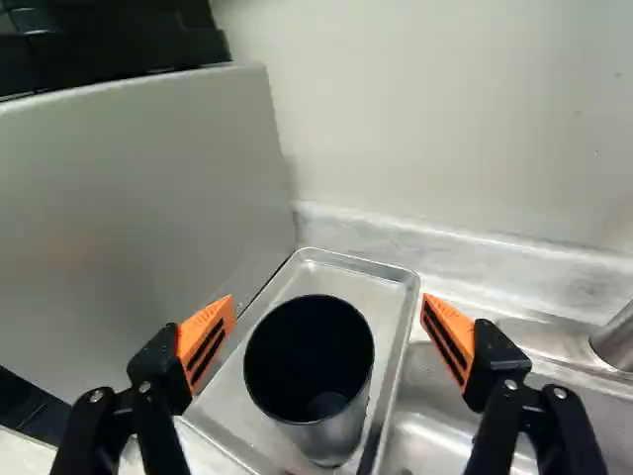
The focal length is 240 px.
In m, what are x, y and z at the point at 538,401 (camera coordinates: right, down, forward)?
(0.092, 0.066, 0.099)

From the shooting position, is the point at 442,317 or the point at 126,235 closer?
the point at 442,317

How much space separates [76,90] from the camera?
15.1 cm

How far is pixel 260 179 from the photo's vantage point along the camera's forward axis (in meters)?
0.33

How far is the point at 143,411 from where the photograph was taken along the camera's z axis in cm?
9.2

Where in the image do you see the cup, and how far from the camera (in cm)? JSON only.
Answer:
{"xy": [334, 427], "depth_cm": 14.4}

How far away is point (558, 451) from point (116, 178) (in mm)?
295

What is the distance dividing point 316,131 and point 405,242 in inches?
9.46

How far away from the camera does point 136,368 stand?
3.92 inches

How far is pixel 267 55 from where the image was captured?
1.143 feet

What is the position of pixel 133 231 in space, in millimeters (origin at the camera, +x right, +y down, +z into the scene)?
(-162, -14, 198)

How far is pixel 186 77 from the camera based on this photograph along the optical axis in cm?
21.1

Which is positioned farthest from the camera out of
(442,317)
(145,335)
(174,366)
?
(145,335)

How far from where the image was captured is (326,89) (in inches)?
13.53

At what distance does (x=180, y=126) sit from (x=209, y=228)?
0.342 ft

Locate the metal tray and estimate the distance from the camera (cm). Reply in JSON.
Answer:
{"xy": [372, 287], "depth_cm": 41.8}

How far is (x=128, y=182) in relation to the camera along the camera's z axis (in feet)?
0.62

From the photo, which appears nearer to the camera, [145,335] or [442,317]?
[442,317]

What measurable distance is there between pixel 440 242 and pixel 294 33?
0.37 m
